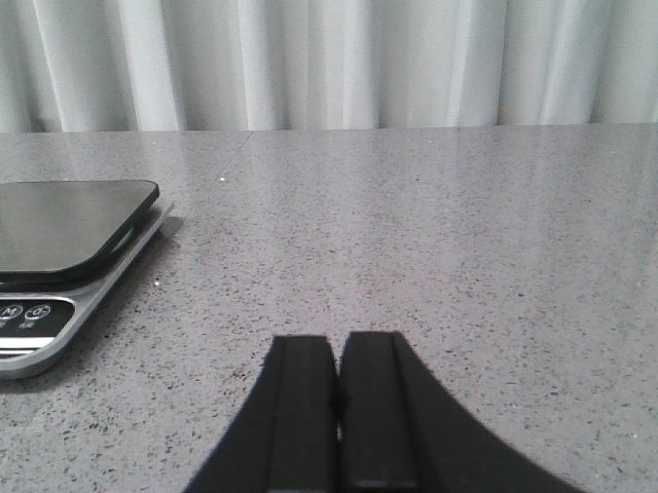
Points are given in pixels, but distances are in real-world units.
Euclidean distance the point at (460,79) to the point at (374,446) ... 65.0 cm
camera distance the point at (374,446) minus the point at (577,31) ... -55.0 cm
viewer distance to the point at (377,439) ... 7.6 cm
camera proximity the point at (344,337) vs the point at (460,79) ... the point at (344,337)
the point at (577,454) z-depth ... 19.9 cm
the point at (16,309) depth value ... 26.3 cm
